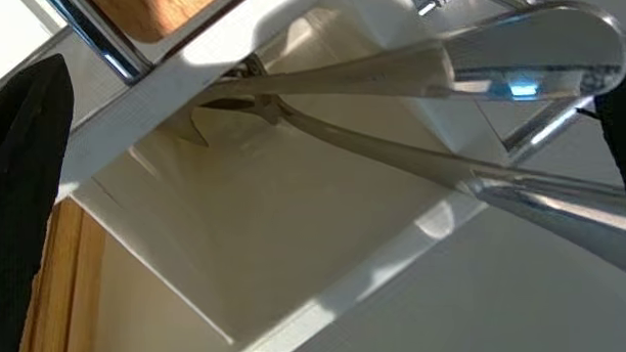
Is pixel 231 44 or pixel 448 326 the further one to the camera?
pixel 448 326

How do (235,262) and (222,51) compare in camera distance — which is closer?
(222,51)

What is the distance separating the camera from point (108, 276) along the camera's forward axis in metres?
0.20

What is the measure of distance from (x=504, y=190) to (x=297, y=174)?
69 millimetres

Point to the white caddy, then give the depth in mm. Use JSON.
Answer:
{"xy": [264, 223], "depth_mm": 194}

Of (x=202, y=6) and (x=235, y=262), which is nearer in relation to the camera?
(x=202, y=6)

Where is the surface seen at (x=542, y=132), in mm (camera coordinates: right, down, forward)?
(56, -11, 165)

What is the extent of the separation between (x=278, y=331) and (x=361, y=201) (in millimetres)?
39

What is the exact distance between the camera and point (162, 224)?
0.18 metres

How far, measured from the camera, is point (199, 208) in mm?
212

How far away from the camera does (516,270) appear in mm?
209

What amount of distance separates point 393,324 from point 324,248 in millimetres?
57

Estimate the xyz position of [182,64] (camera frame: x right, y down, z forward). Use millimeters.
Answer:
(-26, -22, 131)

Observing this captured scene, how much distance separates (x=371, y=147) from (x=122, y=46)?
0.252 ft

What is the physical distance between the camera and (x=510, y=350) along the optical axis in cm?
19.5

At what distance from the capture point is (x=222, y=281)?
0.18m

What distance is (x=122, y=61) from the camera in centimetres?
13.2

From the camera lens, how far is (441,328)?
0.21m
